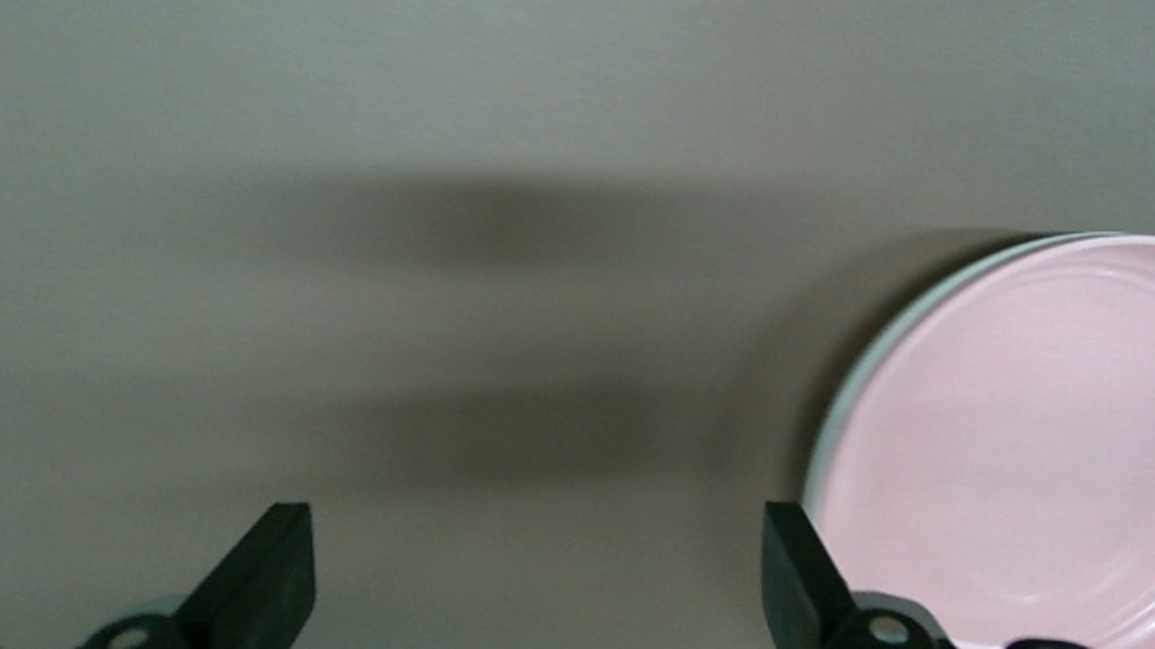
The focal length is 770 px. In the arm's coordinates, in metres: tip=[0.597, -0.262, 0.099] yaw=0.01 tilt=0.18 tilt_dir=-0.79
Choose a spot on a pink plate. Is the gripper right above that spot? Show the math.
Pink plate: pixel (1013, 473)
Where the gripper would land: (519, 344)
Error right in the picture ≈ 0.190 m
Error up in the picture ≈ -0.065 m
Picture right, in the arm's axes = (cos(yaw), sin(yaw)) = (cos(0.01), sin(0.01)) = (1.000, 0.010)
Picture up, in the arm's axes = (-sin(yaw), cos(yaw)) = (-0.010, 1.000)
Move = error right × picture right + error up × picture up = 0.190 × (1.000, 0.010) + (-0.065) × (-0.010, 1.000) = (0.191, -0.063) m
Target = tip + move = (0.597, -0.262) + (0.191, -0.063) = (0.788, -0.325) m
Length of the move = √(0.191² + (-0.063)²) = 0.201 m
Lined up (within 0.02 m)? 0.201 ≥ 0.02, so no
